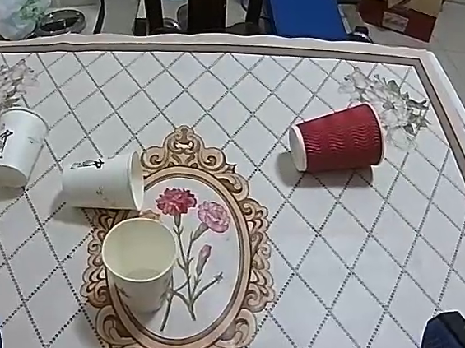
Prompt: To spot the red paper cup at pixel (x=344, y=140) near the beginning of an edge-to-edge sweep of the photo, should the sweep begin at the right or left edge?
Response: right

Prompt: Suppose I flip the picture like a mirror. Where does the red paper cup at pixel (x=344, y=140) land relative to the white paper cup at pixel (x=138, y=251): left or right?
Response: left

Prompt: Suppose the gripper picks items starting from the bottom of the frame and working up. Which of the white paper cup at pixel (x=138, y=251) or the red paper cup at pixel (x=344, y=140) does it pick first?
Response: the white paper cup

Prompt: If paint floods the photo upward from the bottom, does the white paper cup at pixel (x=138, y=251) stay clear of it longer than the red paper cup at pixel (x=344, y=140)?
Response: no

